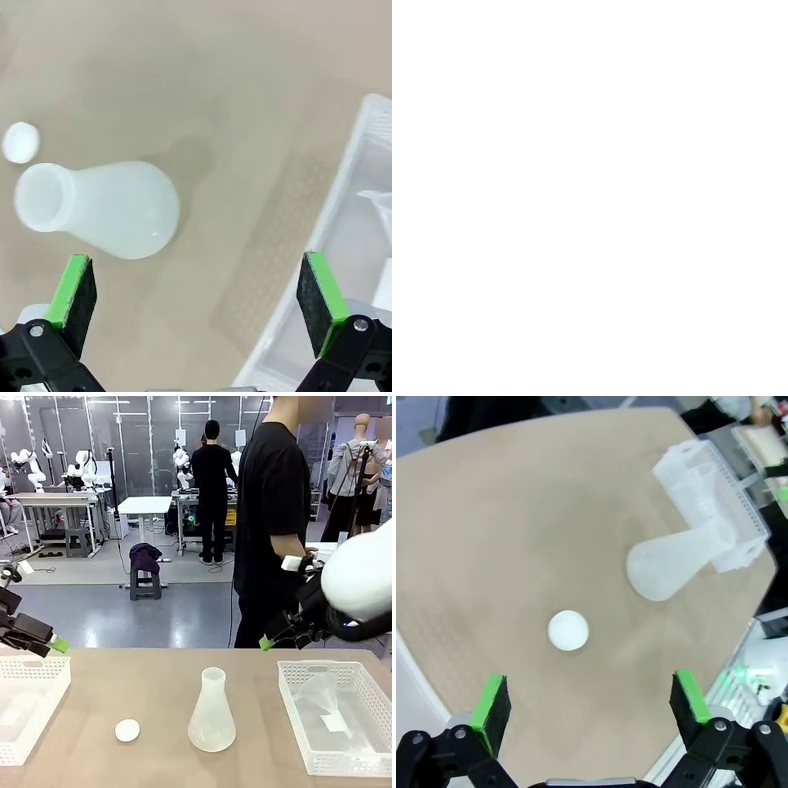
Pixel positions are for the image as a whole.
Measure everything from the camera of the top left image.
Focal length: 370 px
Query: need width of the translucent white conical flask at (108, 208)
Result: 6.6 centimetres.
Query: What's the distance from my viewpoint to the translucent white conical flask at (108, 208)?
Result: 27.3 centimetres.
